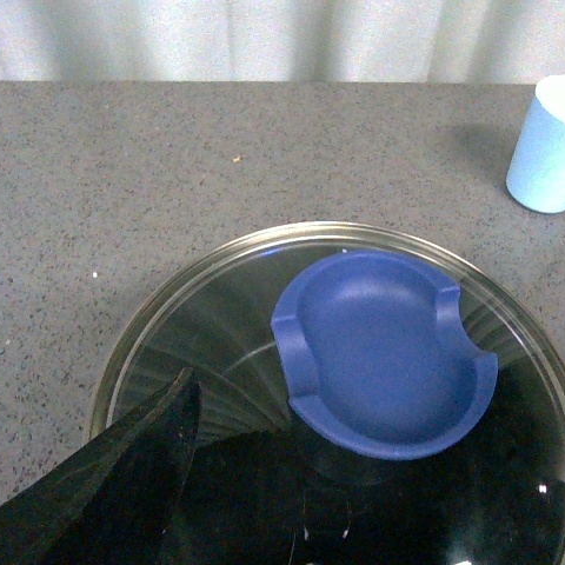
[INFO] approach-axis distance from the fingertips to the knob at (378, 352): 23 mm
